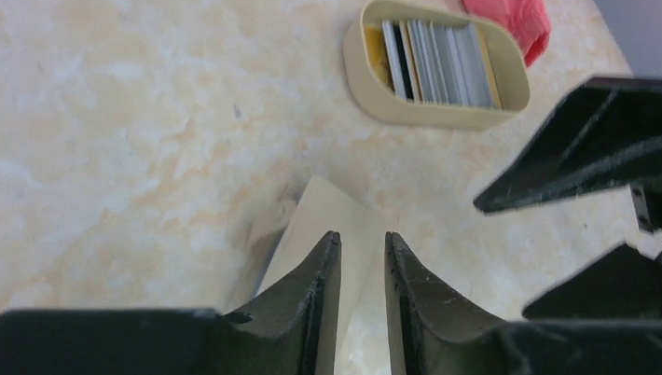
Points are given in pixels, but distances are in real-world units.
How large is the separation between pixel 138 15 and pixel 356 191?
0.202m

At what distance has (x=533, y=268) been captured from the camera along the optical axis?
38.0 cm

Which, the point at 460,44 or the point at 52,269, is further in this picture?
the point at 460,44

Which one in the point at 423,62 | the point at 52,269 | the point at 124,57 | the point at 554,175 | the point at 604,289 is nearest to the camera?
the point at 554,175

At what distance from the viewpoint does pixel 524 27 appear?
1.296ft

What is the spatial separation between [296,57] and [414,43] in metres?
0.107

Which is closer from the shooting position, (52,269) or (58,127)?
(52,269)

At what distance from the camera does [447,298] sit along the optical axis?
0.083 m

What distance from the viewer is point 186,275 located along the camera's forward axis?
25.7 cm

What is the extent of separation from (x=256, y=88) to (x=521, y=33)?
0.918 feet

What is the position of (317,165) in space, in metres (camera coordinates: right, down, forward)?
(-0.010, -0.017, 0.316)

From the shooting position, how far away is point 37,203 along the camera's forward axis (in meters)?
0.238

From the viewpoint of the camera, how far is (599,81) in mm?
182

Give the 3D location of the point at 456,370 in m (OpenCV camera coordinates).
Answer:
(0.015, 0.022, 0.048)

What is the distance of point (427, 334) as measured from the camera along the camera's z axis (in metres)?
0.065

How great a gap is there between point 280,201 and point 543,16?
1.050 feet

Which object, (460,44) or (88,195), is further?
(460,44)

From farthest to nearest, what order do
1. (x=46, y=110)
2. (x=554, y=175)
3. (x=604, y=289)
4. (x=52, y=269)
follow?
1. (x=46, y=110)
2. (x=52, y=269)
3. (x=604, y=289)
4. (x=554, y=175)

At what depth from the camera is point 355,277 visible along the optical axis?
0.979 ft

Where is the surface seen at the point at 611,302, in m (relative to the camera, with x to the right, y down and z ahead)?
(0.148, 0.061, 0.201)

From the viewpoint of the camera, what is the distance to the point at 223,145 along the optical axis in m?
0.290

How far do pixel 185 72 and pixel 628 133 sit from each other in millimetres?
273

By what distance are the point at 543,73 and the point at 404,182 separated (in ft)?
0.902
